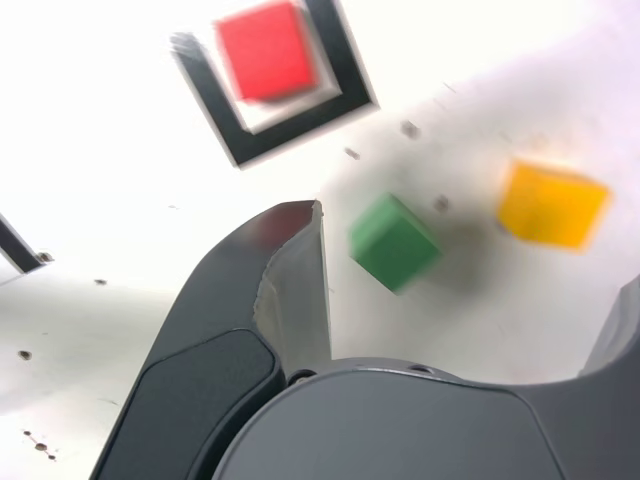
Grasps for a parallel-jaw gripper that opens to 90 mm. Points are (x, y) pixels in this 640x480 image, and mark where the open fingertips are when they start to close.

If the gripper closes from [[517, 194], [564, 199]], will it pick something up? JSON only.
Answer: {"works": false, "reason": "too_narrow"}

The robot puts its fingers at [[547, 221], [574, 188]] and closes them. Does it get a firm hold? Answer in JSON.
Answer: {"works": false, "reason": "too_narrow"}

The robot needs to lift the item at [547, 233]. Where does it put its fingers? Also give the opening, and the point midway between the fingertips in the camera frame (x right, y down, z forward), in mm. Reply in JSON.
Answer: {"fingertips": [[515, 255], [566, 136]], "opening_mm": 82, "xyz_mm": [143, -26, 249]}

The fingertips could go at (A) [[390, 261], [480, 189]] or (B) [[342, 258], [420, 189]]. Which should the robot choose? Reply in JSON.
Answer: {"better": "B", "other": "finger_hits_object"}

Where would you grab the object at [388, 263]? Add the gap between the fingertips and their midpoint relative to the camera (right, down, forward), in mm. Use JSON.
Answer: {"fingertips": [[350, 269], [434, 197]], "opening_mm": 75, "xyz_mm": [49, -4, 262]}

